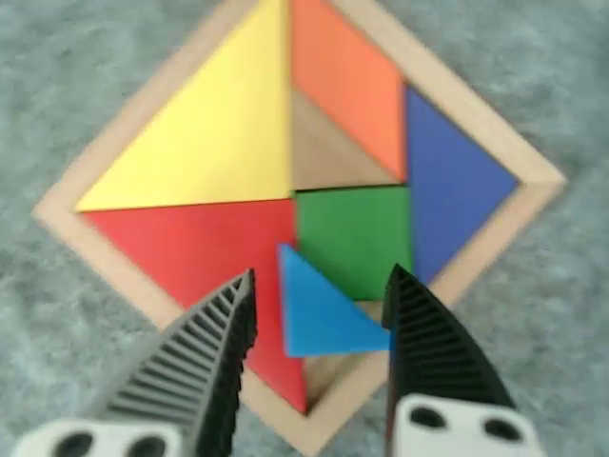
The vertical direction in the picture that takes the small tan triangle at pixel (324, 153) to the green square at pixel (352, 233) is down.
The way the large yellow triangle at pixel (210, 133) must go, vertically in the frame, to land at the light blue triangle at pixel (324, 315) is down.
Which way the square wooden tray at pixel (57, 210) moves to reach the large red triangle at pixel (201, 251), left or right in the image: right.
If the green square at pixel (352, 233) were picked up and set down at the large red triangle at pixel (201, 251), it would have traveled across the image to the left.
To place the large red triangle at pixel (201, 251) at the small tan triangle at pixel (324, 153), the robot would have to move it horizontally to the right in the image.
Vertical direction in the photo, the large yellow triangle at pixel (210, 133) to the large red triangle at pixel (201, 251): down.
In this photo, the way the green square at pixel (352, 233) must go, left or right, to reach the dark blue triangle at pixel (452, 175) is right.
